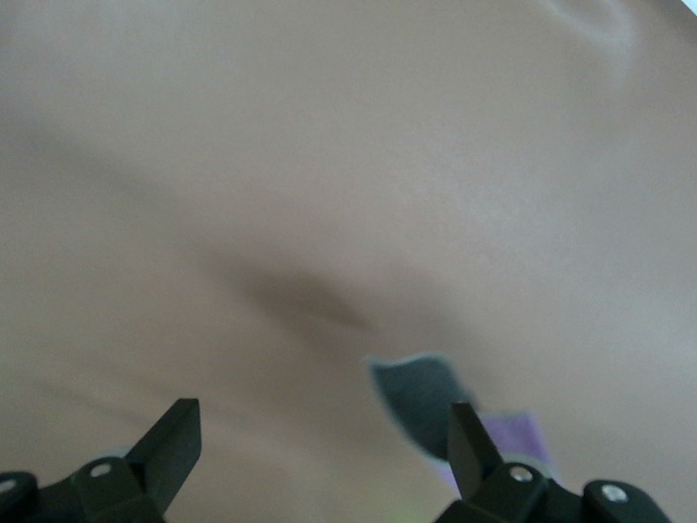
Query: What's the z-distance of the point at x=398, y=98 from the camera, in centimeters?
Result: Estimated at 52.5 cm.
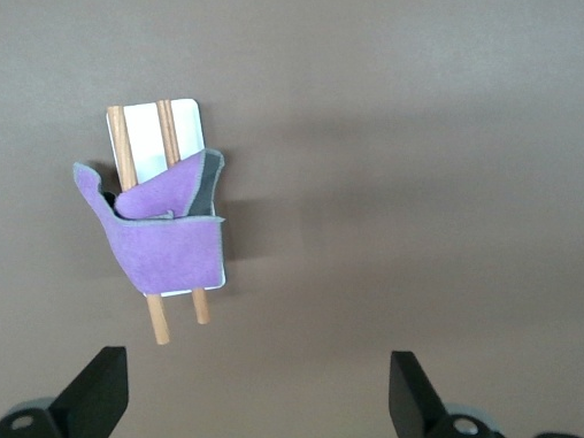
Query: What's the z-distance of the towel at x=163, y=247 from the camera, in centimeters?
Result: Estimated at 42.0 cm.
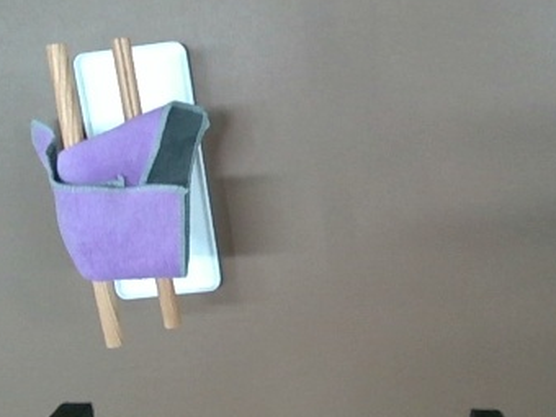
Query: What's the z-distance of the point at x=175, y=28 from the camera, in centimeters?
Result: Estimated at 59.2 cm.
